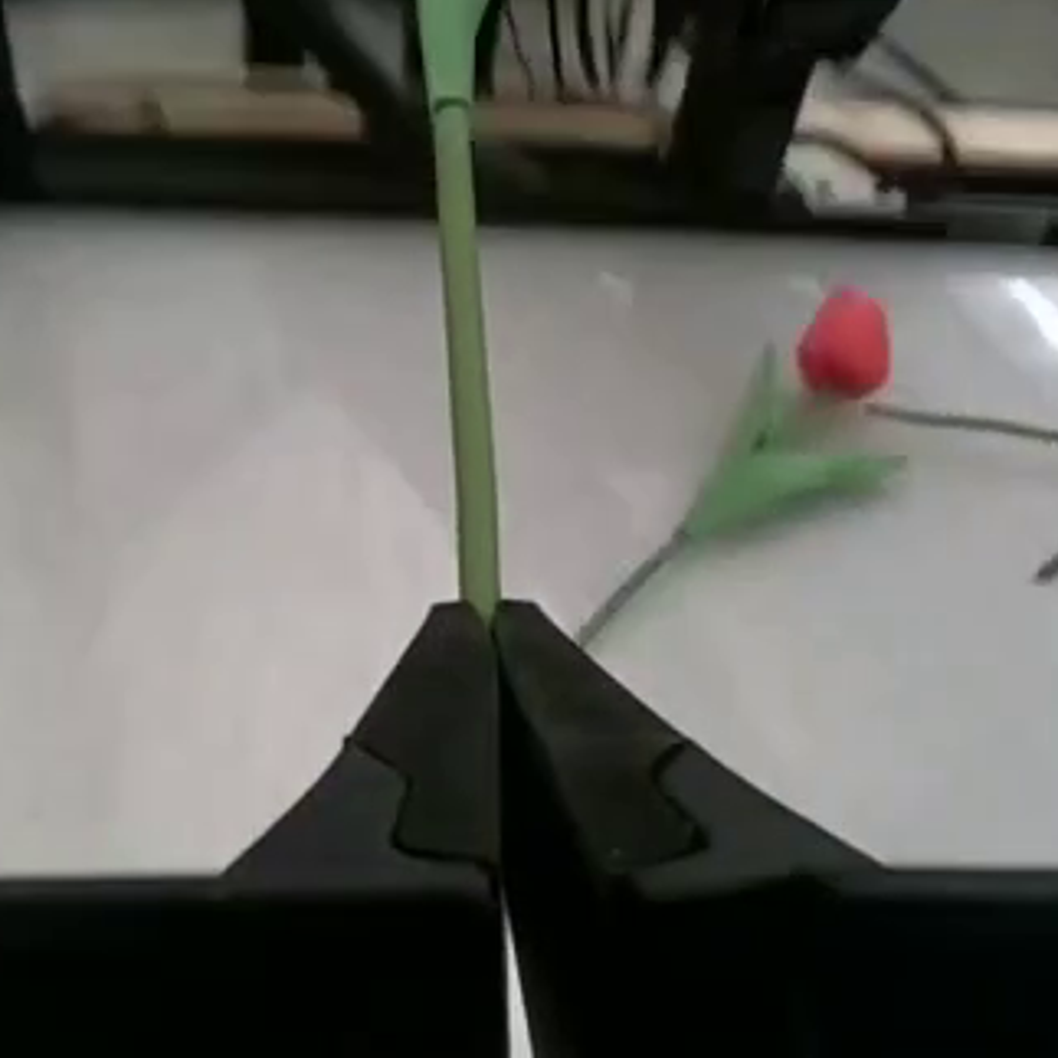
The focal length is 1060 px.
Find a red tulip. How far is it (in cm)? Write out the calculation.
Pixel: (846, 352)
Endpoints: (800, 343), (889, 343)
Span in the image = 889 - 800 = 89 px
Actual span ≈ 3.4 cm
Depth = focal length * actual span / span in the image = 1060 * 3.4 / 89 = 40.5 cm
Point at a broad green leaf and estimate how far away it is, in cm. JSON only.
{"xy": [768, 486], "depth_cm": 37.5}
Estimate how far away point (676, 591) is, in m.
0.346
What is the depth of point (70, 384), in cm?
40.6
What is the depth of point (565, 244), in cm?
51.2
